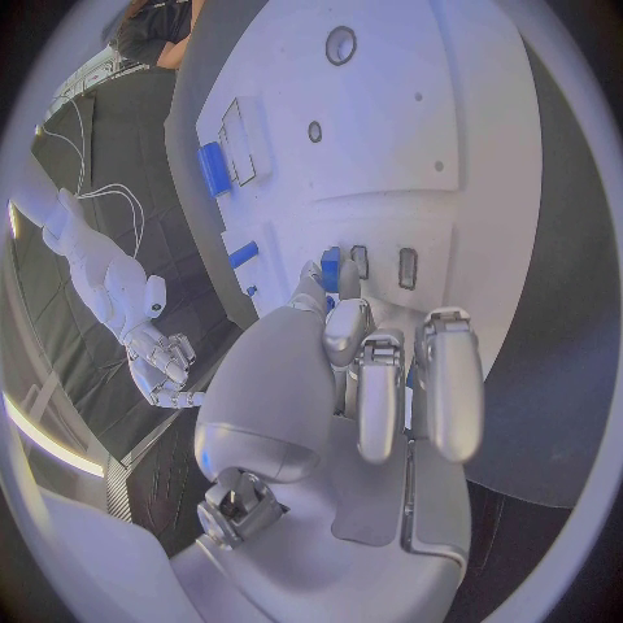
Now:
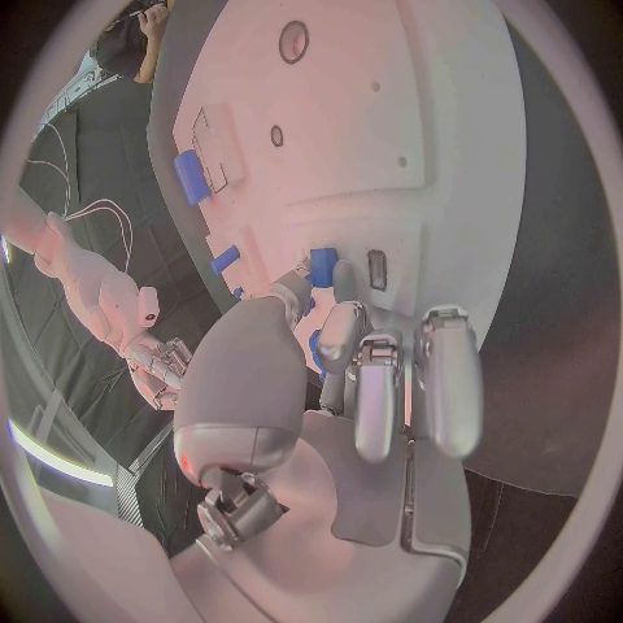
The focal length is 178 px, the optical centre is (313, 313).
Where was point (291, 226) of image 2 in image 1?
[319, 223]
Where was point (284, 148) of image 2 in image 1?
[322, 144]
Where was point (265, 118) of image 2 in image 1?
[304, 115]
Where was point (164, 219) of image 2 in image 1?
[175, 216]
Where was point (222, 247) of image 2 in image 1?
[239, 243]
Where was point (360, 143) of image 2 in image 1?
[399, 145]
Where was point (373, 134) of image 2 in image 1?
[412, 138]
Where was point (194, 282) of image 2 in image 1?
[200, 282]
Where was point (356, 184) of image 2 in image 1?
[393, 184]
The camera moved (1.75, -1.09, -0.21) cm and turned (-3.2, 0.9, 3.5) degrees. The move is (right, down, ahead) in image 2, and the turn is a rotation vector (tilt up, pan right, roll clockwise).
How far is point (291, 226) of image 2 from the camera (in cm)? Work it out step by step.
Same point in image 1: (319, 223)
Lens distortion: too large to triangulate
Depth ≈ 14.3 cm
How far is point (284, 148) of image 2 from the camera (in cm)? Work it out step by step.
Same point in image 1: (322, 144)
Lens distortion: too large to triangulate
Depth ≈ 9.8 cm
